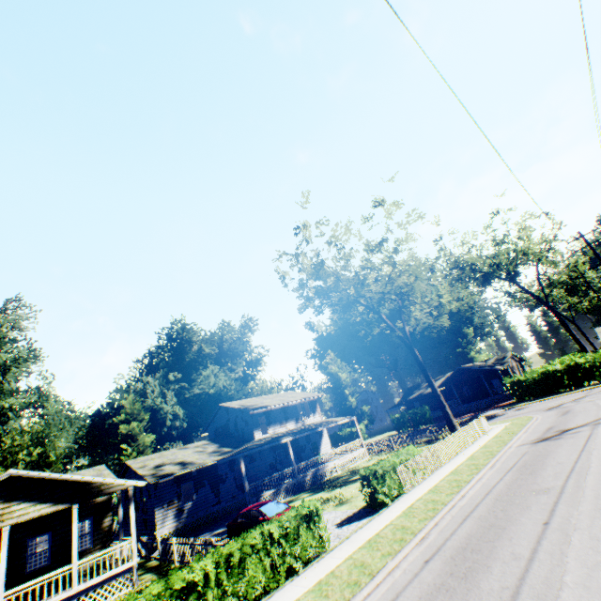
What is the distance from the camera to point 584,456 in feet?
42.4

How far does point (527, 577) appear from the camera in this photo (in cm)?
686

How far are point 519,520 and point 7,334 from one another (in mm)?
52587

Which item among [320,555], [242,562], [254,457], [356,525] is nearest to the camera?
[242,562]

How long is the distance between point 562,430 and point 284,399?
2543 cm

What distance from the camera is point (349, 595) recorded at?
8.19 metres

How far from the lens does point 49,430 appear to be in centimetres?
6288

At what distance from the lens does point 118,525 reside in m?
18.1

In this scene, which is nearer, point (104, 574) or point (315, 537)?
point (315, 537)

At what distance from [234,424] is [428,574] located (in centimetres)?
2873

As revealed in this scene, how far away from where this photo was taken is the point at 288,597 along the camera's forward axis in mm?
9133

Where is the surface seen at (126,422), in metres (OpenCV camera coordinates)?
(-22.23, 15.52, 38.34)

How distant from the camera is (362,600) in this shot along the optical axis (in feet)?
26.3

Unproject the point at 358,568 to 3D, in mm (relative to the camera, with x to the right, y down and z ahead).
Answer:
(1826, 8476, 9500)

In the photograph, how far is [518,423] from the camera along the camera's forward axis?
80.0 feet

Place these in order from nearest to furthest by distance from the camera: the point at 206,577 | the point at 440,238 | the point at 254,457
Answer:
the point at 206,577 → the point at 254,457 → the point at 440,238

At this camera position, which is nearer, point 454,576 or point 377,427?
point 454,576

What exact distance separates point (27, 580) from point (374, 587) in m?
19.7

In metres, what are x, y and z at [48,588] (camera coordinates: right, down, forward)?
(-13.46, 15.37, 16.05)

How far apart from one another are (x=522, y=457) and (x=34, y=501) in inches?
954

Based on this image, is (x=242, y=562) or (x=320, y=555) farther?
(x=320, y=555)

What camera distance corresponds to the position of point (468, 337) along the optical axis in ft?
237

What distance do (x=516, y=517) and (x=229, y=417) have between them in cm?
3004
